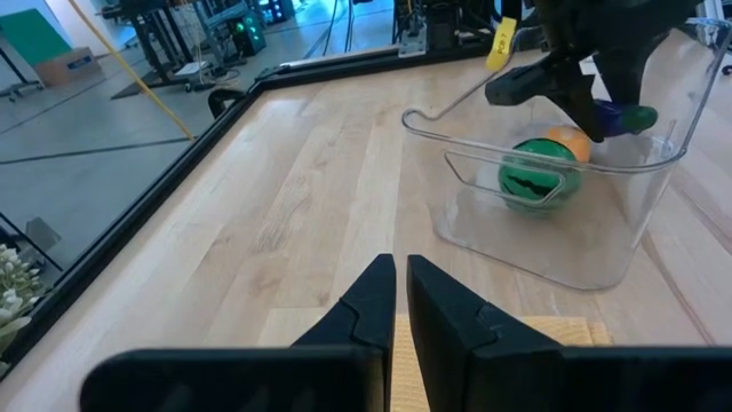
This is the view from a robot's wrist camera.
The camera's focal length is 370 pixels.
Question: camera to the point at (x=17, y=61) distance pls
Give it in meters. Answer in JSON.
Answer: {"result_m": 4.48}

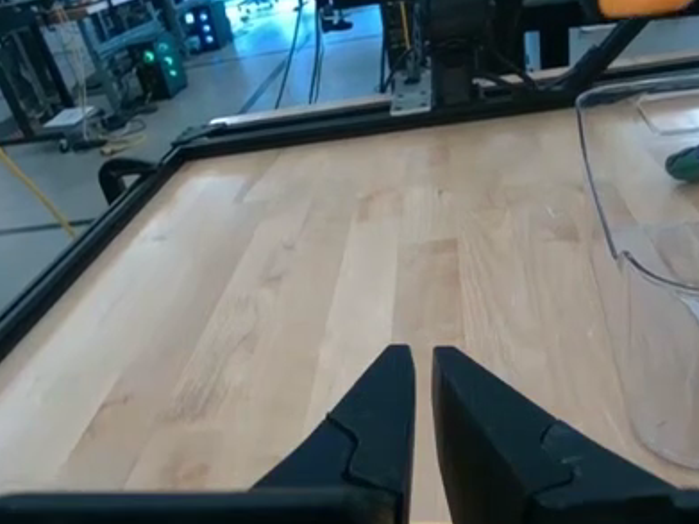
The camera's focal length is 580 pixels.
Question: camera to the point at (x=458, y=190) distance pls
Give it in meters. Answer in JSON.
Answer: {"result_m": 0.55}

